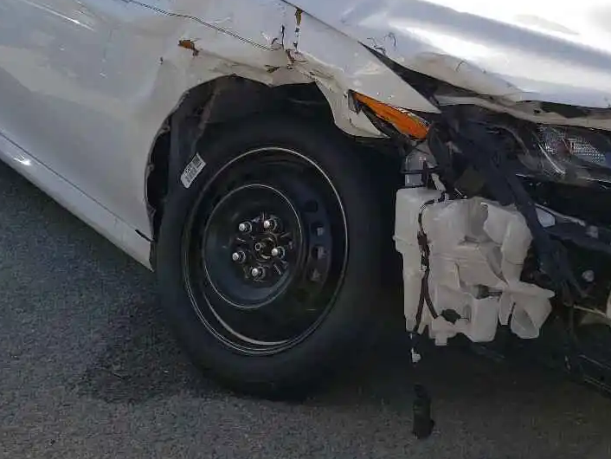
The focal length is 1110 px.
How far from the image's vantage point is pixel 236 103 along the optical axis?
10.1ft

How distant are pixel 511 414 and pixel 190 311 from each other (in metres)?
0.93

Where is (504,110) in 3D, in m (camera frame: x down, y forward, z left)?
(-0.26, 2.42, -0.44)

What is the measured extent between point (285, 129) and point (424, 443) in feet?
2.91

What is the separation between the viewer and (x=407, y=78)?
250 cm

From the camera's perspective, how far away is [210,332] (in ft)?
10.3

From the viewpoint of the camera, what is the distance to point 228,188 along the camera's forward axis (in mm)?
3061

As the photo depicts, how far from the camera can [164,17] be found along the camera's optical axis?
3081 millimetres

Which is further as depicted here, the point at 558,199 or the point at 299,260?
the point at 299,260

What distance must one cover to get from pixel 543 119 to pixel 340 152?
0.58 metres

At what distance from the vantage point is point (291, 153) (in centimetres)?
290

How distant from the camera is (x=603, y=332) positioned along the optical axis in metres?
2.49

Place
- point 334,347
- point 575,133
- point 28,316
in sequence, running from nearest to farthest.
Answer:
point 575,133, point 334,347, point 28,316

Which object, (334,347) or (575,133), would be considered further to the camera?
(334,347)

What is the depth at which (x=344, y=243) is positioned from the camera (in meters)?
2.79

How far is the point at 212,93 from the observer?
3.06 m

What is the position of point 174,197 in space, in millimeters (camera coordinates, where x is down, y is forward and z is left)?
(-92, 3172, 368)

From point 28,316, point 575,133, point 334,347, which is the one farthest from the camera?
point 28,316

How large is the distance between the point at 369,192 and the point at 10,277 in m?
1.80

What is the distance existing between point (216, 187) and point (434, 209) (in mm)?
807

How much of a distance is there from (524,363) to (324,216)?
62cm

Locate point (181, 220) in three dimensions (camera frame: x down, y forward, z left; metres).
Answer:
(-0.03, 3.15, 0.34)

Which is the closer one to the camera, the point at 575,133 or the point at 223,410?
the point at 575,133
